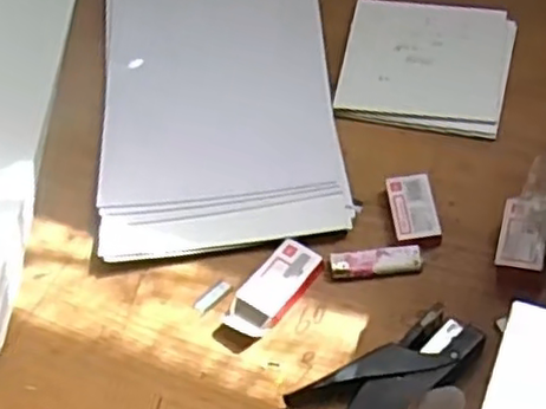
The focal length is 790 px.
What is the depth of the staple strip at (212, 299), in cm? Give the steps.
Edge pixels: (195, 311), (228, 282)
Actual size: about 3.6 cm
Size in the image = sqrt((228 - 195)^2 + (311 - 282)^2) = 44 px
Distance = focal length * actual size / size in the image = 790 * 3.6 / 44 = 64.6 cm
